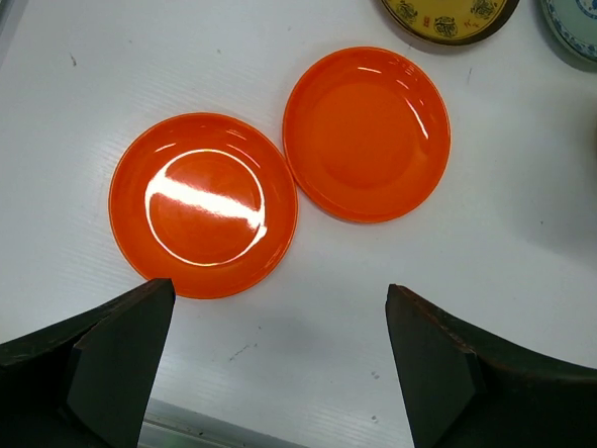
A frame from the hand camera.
**Moving right, would the blue-grey patterned plate at (583, 24) be retreating from the gripper? (Y/N)**
Y

**For the blue-grey patterned plate at (583, 24) to end up at the yellow-brown patterned plate at (451, 22), does it shift right or left?**
left

